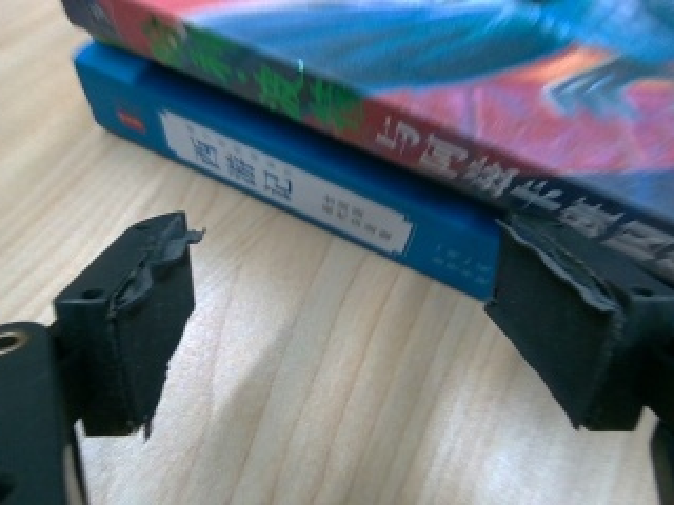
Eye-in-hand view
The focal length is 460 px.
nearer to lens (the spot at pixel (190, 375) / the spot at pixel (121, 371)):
the spot at pixel (121, 371)
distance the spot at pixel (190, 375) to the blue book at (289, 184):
6.1 cm
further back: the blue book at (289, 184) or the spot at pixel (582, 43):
the blue book at (289, 184)
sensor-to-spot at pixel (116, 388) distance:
7.0 cm
